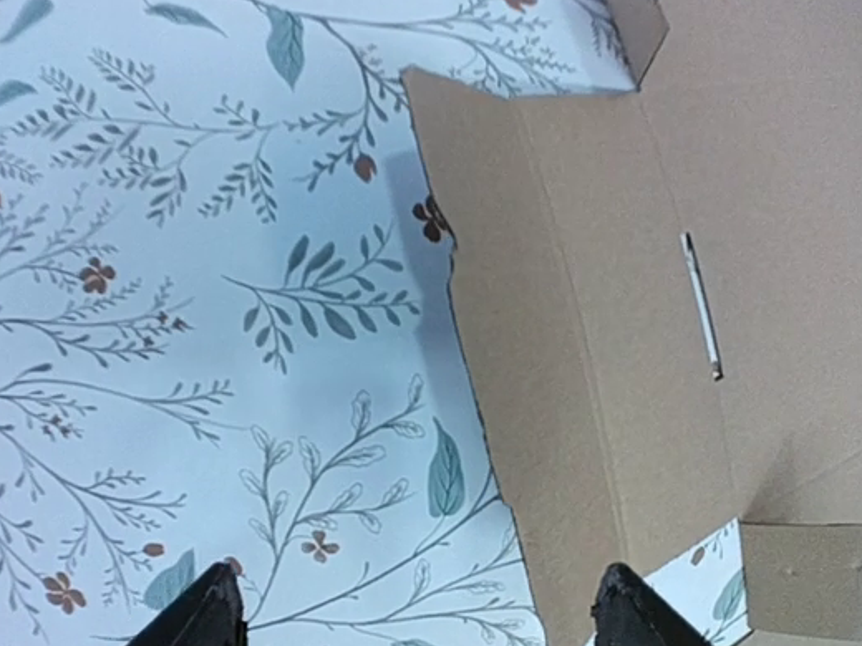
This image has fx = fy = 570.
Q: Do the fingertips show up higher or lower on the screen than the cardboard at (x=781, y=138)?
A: lower
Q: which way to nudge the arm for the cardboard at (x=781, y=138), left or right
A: right
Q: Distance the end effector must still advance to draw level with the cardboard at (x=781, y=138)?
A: 169 mm
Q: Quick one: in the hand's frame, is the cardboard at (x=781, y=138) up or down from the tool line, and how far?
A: up by 67 mm
